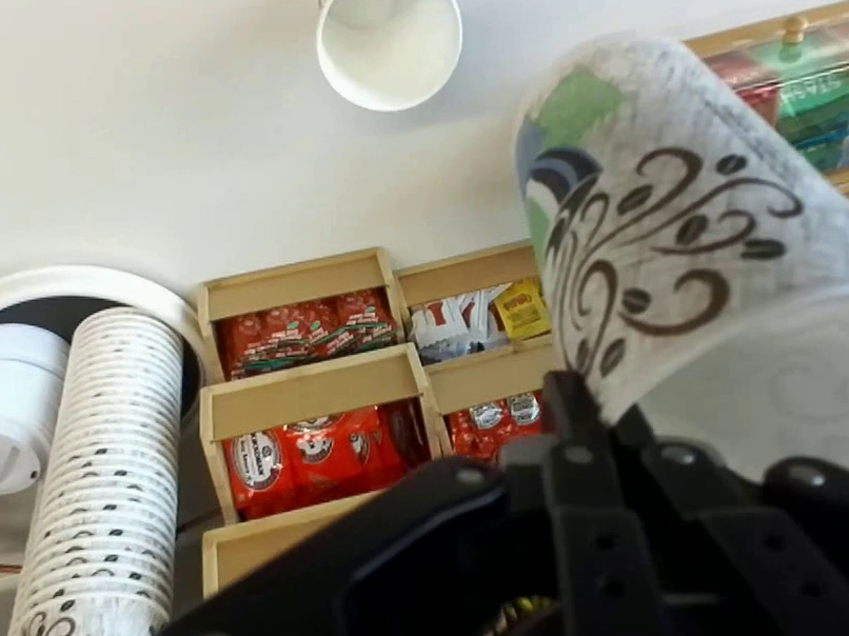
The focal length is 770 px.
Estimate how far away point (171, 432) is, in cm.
59.1
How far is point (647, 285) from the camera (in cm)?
14.2
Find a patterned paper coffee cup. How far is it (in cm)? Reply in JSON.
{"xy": [656, 189], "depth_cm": 15.4}
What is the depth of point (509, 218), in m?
0.709
